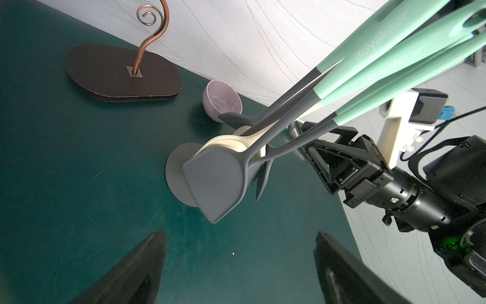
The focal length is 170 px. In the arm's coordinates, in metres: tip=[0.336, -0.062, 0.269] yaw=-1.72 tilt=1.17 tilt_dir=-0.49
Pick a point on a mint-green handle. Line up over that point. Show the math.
Mint-green handle: at (412, 13)
Spot straight below the gripper: (140, 259)
Gap right in the image ≈ 0.037 m
Gap up in the image ≈ 0.100 m
Image right, in the arm's axes = (cos(yaw), sin(yaw)) = (cos(-1.72), sin(-1.72)) = (-0.149, -0.989)
Image up, in the arm's axes = (-sin(yaw), cos(yaw)) = (0.989, -0.149)
Move = gap right * image right + gap up * image up = 0.037 * (-0.149, -0.989) + 0.100 * (0.989, -0.149) = (0.093, -0.051) m
New position = tip + move = (0.336, -0.062) + (0.093, -0.051) = (0.429, -0.113) m
Distance to move = sqrt(0.093^2 + (-0.051)^2) = 0.106 m
Lined up to begin with (within 0.02 m)? 0.106 >= 0.02, so no
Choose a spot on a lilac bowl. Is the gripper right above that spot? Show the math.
Lilac bowl: at (221, 100)
Spot straight below the gripper: (140, 259)
Gap right in the image ≈ 0.101 m
Gap up in the image ≈ 0.365 m
Image right, in the arm's axes = (cos(yaw), sin(yaw)) = (cos(-1.72), sin(-1.72)) = (-0.149, -0.989)
Image up, in the arm's axes = (-sin(yaw), cos(yaw)) = (0.989, -0.149)
Move = gap right * image right + gap up * image up = 0.101 * (-0.149, -0.989) + 0.365 * (0.989, -0.149) = (0.346, -0.154) m
New position = tip + move = (0.336, -0.062) + (0.346, -0.154) = (0.682, -0.216) m
Distance to move = sqrt(0.346^2 + (-0.154)^2) = 0.379 m
Lined up (within 0.02 m)? 0.379 >= 0.02, so no
